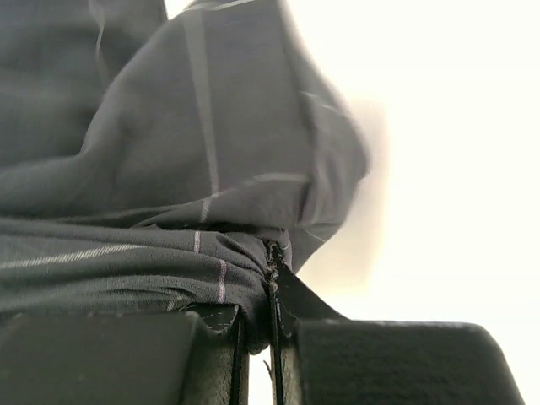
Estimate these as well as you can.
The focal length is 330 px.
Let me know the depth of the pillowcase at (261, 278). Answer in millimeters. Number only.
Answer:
104
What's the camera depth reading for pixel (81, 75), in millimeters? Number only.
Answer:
228
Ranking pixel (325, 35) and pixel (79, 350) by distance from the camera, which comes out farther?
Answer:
pixel (325, 35)
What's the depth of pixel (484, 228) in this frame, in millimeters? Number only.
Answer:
207
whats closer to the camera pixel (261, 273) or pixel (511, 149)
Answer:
pixel (261, 273)
